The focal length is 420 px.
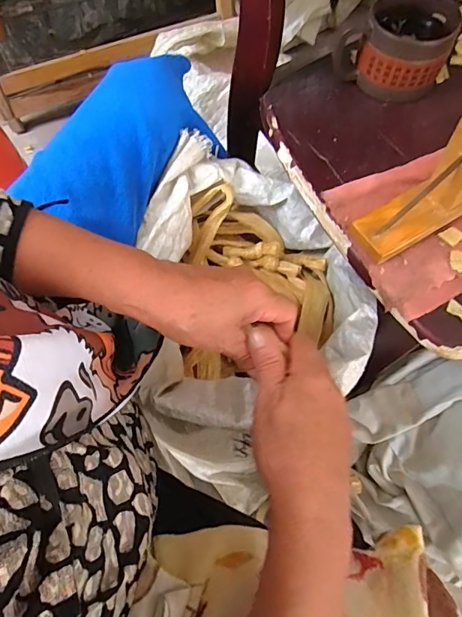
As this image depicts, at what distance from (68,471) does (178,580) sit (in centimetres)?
14.1

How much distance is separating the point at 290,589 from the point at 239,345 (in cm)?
15.1

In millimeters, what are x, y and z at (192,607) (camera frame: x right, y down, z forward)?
(-27, 207, 304)

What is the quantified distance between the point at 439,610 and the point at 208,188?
425mm

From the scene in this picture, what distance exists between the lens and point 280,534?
252 mm

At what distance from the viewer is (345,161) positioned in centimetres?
46.9

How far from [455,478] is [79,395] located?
496 mm

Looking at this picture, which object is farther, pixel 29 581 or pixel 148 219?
pixel 148 219

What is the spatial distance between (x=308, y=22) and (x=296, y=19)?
51 mm

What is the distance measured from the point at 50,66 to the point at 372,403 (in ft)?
2.930

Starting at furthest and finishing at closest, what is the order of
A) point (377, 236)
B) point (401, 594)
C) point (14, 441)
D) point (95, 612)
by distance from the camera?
point (377, 236)
point (401, 594)
point (95, 612)
point (14, 441)

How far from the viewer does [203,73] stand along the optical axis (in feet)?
2.834

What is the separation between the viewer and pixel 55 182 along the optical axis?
1.363 feet

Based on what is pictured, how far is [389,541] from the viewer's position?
343mm

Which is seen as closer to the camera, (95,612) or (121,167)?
(95,612)

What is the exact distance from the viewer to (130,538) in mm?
257

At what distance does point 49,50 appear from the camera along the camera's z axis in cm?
110.3

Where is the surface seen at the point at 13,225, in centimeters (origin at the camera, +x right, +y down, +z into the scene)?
(-13.8, -5.3, 26.4)

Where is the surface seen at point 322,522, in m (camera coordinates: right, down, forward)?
(0.052, 0.122, 0.252)

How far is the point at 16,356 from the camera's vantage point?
6.53 inches

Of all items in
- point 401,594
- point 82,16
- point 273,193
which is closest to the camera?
point 401,594

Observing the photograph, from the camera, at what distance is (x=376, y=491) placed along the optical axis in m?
0.610

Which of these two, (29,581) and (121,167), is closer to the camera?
(29,581)
